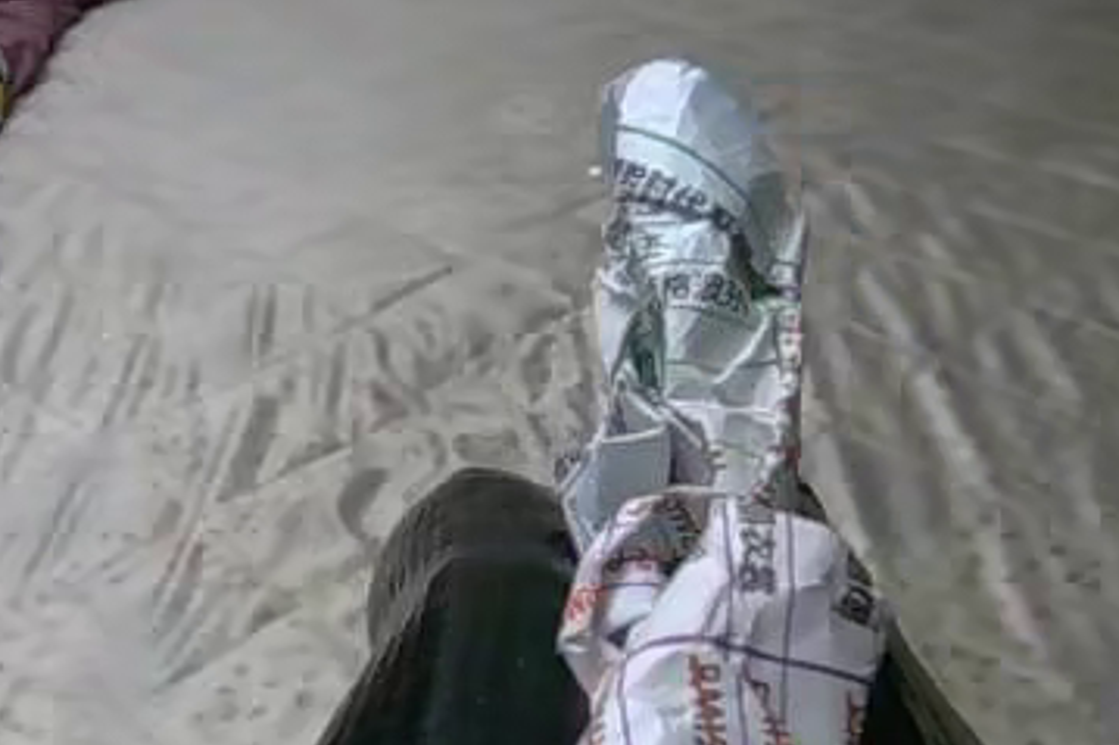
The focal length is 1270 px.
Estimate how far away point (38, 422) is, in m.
0.726
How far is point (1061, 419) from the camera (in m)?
0.685
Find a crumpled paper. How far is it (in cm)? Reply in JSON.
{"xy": [690, 743], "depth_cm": 5.9}
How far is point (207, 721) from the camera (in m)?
0.546
